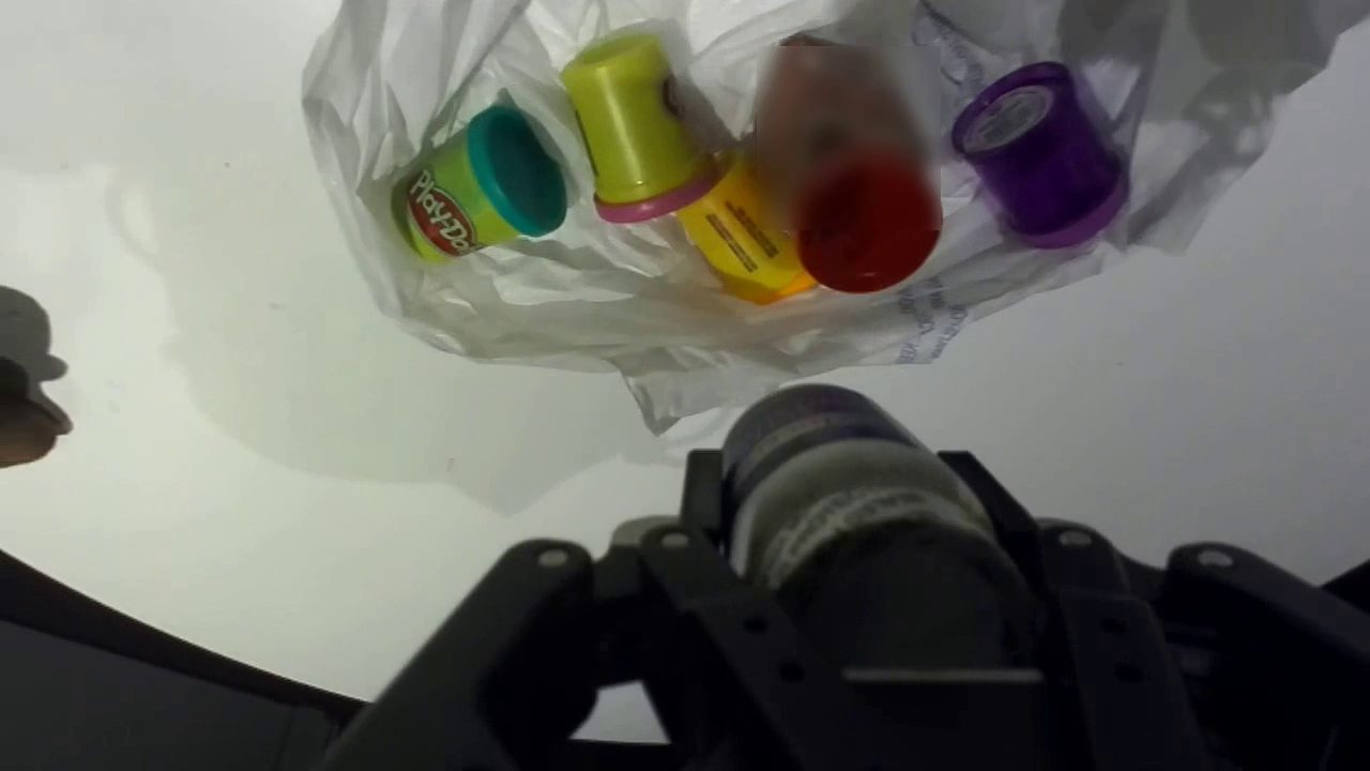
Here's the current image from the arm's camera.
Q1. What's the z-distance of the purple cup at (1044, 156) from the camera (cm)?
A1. ~29.7 centimeters.

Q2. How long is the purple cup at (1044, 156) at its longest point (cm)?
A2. ~6.3 centimeters.

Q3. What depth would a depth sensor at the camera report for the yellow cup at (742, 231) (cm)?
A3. ~30.6 centimeters.

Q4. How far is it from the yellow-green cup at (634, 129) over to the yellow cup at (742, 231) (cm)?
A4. ~5.9 centimeters.

